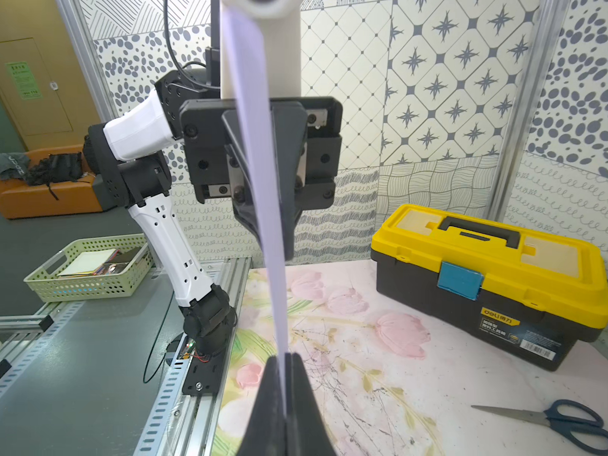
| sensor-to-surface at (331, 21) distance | 560 millimetres |
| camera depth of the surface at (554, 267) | 458 millimetres |
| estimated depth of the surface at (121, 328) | 607 millimetres |
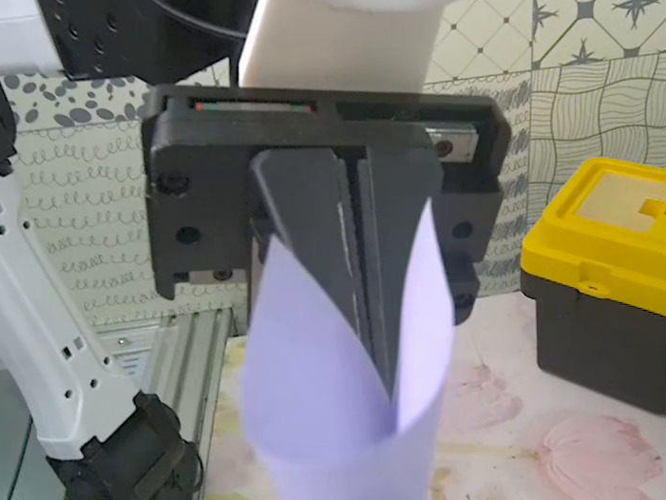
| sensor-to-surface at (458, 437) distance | 637 millimetres |
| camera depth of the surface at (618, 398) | 638 millimetres |
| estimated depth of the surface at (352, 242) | 144 millimetres |
